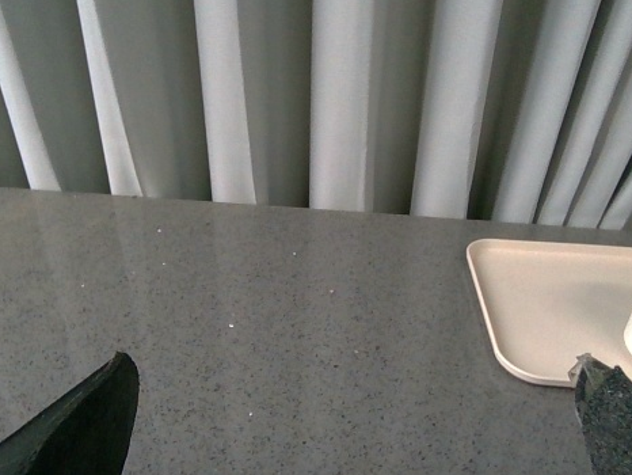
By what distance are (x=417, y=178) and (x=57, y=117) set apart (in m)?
0.462

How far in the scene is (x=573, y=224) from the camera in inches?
26.85

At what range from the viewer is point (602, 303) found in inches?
20.91

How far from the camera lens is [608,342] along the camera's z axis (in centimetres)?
47.9

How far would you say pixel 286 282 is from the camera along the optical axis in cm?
55.0

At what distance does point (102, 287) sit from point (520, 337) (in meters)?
0.403

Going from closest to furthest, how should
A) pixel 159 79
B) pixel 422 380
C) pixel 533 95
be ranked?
pixel 422 380, pixel 533 95, pixel 159 79

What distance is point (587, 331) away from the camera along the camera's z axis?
19.39 inches

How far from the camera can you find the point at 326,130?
651mm

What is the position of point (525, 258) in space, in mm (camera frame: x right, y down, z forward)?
(233, 24, 605)

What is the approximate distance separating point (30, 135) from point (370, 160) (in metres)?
0.431

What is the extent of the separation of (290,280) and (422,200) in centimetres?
23.6

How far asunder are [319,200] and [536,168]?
265 millimetres

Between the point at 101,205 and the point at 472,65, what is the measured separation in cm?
48.4

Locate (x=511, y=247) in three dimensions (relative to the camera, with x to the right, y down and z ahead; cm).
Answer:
(22.1, 1.2, 61.6)

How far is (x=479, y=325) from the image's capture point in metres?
0.496

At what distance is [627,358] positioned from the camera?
0.461m

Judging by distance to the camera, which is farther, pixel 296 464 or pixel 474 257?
pixel 474 257

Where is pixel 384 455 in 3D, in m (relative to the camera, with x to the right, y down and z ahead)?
(0.047, 0.149, 0.366)

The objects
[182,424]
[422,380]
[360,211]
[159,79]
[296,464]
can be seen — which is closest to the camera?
[296,464]

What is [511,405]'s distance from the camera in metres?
0.410

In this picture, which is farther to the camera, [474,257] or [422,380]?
[474,257]

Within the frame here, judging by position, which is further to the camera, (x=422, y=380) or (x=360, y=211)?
(x=360, y=211)
